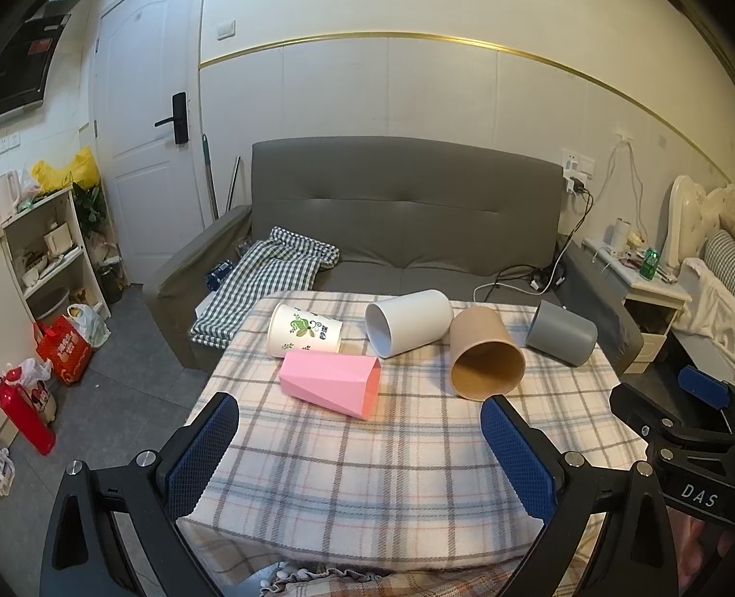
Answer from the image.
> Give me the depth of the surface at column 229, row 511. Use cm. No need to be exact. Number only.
19
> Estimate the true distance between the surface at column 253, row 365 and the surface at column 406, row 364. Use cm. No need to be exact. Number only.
20
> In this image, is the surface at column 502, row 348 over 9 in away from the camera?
yes
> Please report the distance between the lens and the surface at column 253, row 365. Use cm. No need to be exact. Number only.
35
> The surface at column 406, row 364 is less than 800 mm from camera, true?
yes
